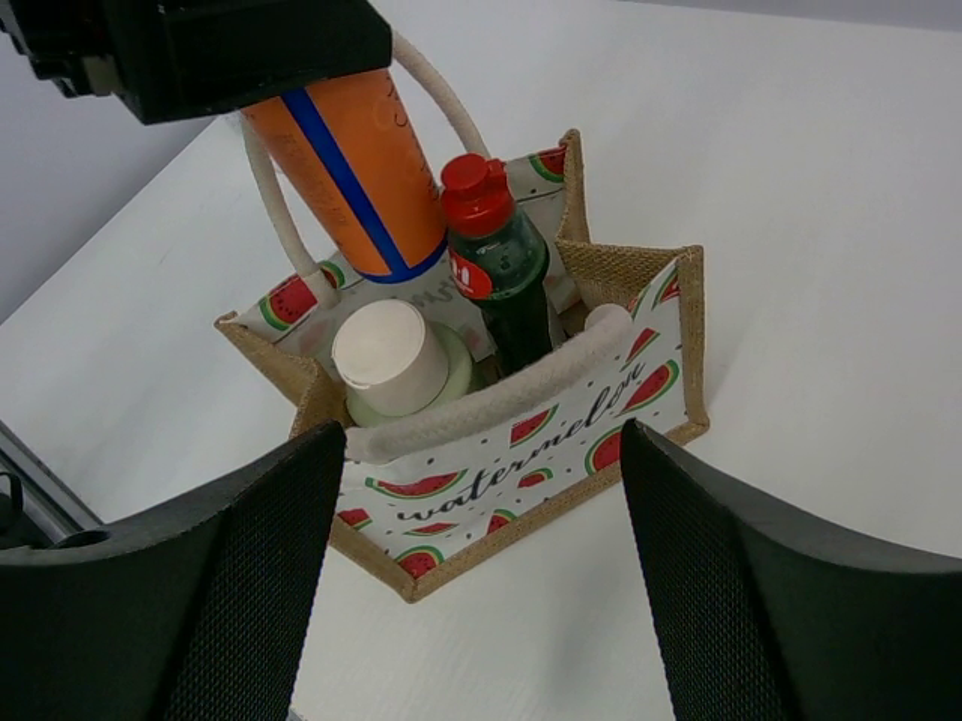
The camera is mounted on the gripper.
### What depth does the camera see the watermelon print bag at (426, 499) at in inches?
10.7

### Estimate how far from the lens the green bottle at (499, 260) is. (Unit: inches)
10.4

